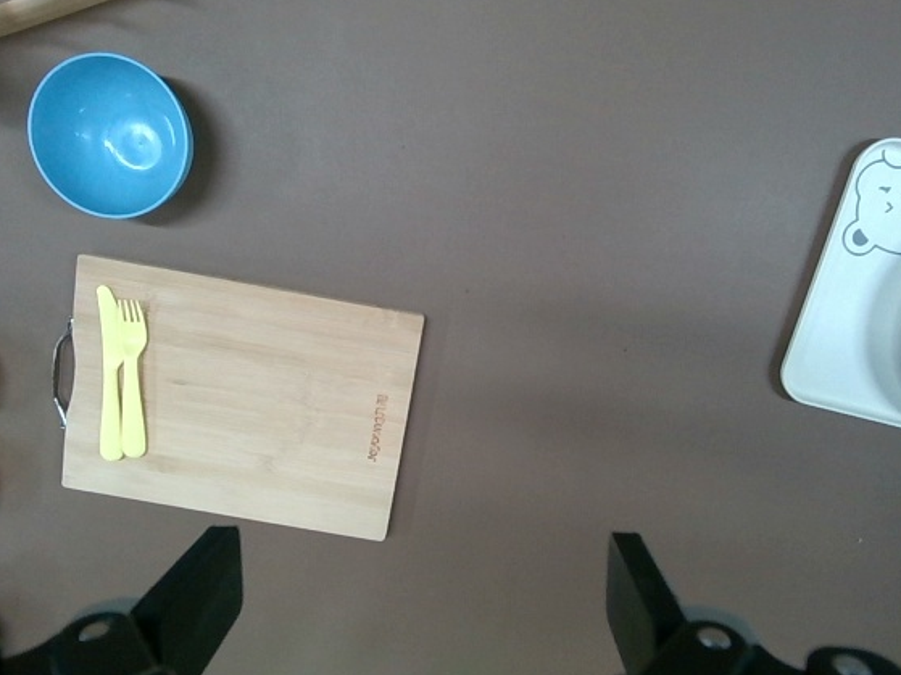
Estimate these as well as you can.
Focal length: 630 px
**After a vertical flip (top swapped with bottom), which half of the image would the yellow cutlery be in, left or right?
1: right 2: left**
2

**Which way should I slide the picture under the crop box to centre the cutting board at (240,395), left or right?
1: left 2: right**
2

